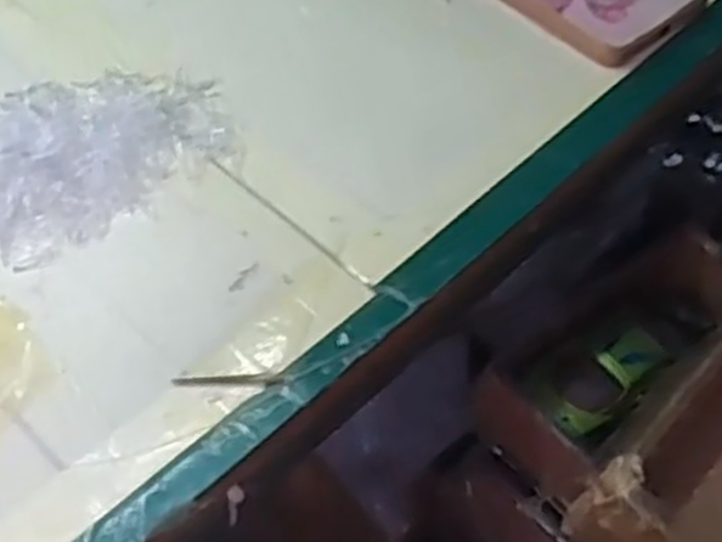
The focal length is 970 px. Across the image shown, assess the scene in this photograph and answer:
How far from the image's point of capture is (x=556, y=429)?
0.468 meters

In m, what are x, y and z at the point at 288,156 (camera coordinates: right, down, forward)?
(-0.032, -0.050, 0.418)

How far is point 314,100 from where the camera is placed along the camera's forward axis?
440mm

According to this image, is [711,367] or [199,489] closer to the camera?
[199,489]

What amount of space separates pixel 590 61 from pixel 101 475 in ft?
0.944

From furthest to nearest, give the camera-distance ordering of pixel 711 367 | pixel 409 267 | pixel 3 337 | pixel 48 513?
pixel 711 367 > pixel 409 267 > pixel 3 337 > pixel 48 513

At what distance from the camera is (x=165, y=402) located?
34.2 cm

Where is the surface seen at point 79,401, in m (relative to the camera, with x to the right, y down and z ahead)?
(-0.101, 0.047, 0.338)

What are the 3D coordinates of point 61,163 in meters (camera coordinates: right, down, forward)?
(-0.126, -0.045, 0.394)

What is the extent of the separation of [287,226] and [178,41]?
124 mm

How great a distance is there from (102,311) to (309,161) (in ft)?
0.376

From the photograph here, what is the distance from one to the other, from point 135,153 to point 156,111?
0.027m

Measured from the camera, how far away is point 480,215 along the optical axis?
40.9 centimetres

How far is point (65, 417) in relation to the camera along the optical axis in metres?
0.333

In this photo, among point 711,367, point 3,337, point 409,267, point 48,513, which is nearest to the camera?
point 48,513

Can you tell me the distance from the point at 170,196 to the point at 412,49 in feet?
0.467

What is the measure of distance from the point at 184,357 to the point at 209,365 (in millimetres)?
10

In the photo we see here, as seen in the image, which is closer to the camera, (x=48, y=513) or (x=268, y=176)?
(x=48, y=513)

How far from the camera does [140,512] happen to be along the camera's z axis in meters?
0.317

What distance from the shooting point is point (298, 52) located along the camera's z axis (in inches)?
18.02

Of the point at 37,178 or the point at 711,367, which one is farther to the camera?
the point at 711,367

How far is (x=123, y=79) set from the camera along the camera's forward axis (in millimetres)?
434

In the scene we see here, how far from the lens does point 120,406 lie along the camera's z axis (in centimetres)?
33.9
